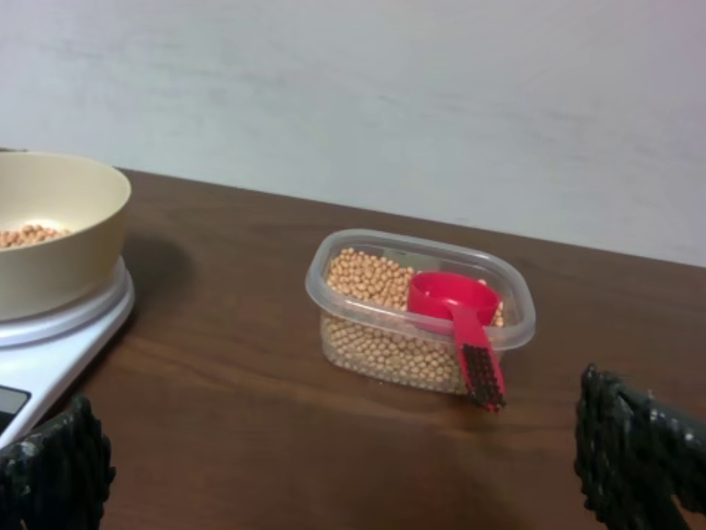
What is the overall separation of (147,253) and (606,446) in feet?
1.468

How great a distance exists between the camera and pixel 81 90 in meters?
0.583

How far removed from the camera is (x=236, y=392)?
0.323 meters

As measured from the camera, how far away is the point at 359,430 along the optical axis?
311 millimetres

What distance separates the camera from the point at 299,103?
22.17 inches

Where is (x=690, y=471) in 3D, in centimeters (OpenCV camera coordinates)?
(4.6, 2.8, 6.8)

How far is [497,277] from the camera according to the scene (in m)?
0.384

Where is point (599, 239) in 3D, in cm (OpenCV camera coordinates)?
(30.3, -3.2, 60.5)

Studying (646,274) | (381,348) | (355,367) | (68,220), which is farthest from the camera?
(646,274)

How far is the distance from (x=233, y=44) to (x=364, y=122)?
0.575 feet

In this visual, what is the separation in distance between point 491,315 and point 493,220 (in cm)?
29.0

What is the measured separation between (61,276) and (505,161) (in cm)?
47.7

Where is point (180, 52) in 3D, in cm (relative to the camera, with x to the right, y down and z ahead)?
(-20.4, -25.1, 54.9)

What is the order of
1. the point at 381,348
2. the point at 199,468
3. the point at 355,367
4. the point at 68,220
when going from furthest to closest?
the point at 68,220
the point at 355,367
the point at 381,348
the point at 199,468

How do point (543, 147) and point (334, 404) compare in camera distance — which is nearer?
point (334, 404)

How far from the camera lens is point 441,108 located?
54.9cm

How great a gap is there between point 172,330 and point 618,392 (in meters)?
0.339

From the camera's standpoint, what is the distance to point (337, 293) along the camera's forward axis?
312 millimetres

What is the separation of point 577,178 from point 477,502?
1.385ft

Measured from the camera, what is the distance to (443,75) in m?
0.533

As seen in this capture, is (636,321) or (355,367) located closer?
(355,367)

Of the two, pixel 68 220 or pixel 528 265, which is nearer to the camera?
pixel 68 220

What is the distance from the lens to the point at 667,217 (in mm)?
583
